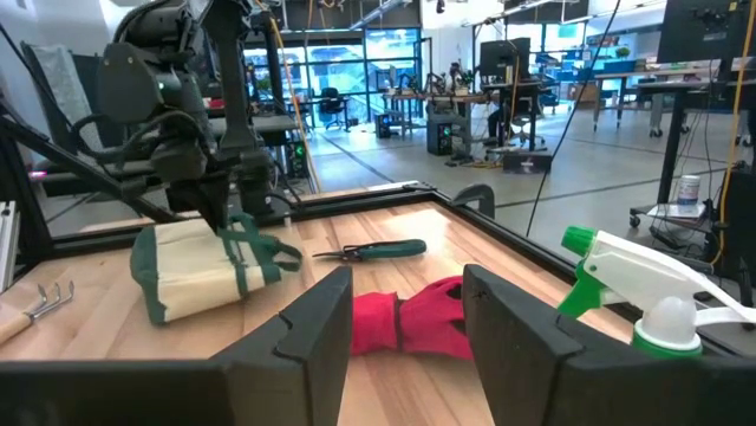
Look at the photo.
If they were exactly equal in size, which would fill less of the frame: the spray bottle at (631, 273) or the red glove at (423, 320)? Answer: The red glove
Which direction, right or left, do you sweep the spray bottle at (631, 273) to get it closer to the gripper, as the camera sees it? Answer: Left
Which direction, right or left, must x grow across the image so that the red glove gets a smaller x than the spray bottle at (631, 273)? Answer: Right
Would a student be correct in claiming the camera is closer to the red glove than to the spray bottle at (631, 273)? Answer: No
